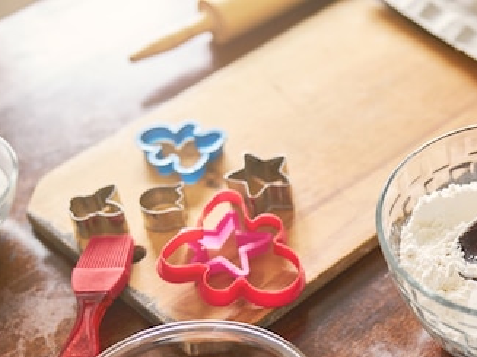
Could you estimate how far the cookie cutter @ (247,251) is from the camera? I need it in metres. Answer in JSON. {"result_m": 0.940}
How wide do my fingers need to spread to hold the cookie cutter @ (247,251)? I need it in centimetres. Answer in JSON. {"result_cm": 8.9}
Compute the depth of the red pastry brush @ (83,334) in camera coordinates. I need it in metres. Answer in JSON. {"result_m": 0.899}
